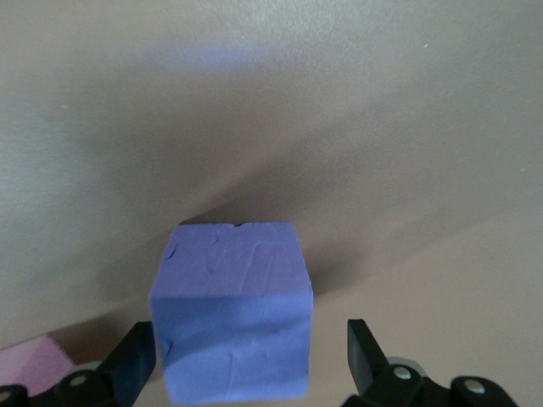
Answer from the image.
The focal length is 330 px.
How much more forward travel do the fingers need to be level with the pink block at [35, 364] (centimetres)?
1.4 cm
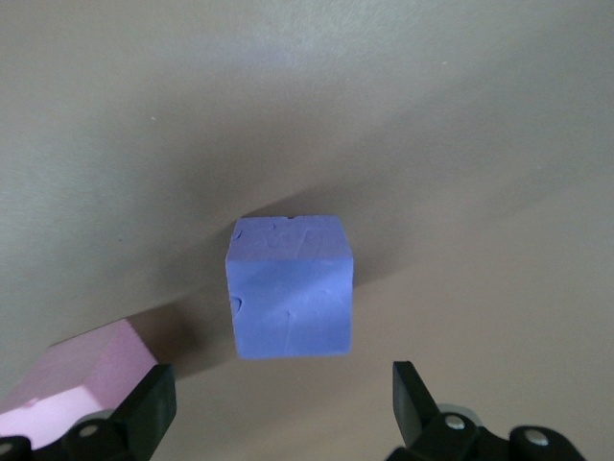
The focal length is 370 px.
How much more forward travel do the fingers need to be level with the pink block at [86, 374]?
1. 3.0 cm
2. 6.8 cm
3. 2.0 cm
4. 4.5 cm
4
